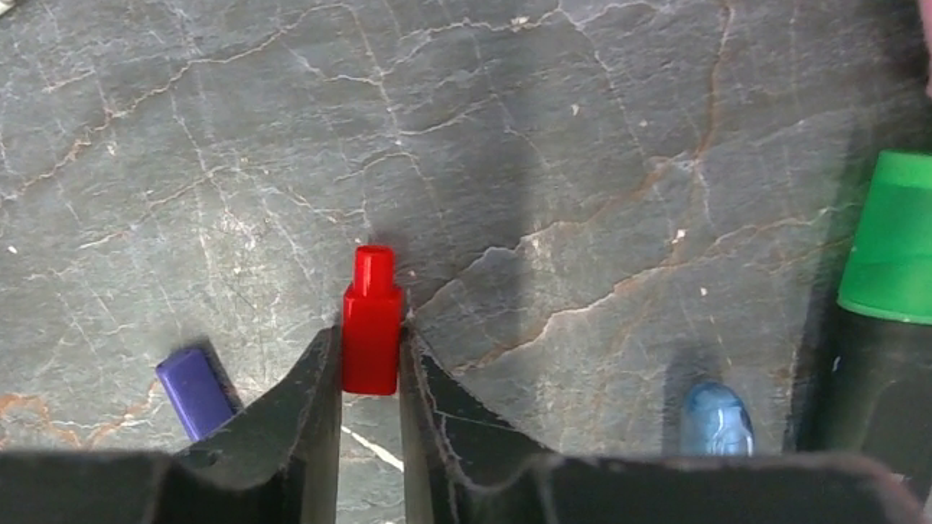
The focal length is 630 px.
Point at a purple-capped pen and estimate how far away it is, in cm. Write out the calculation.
Pixel: (188, 376)
Opposite edges: (171, 403), (216, 381)
Size in the image = √((216 − 171)² + (403 − 381)²) = 50 px
Actual size ≈ 1.2 cm
Distance = focal length × actual size ÷ size in the image = 630 × 1.2 ÷ 50 = 15.1 cm
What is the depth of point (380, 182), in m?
0.144
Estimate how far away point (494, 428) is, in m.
0.089
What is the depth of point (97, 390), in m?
0.167
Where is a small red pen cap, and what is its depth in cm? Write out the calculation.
Pixel: (374, 296)
Opposite edges: (368, 393), (376, 246)
Size in the image = √((376 − 368)² + (393 − 246)²) = 147 px
Actual size ≈ 3.4 cm
Distance = focal length × actual size ÷ size in the image = 630 × 3.4 ÷ 147 = 14.6 cm
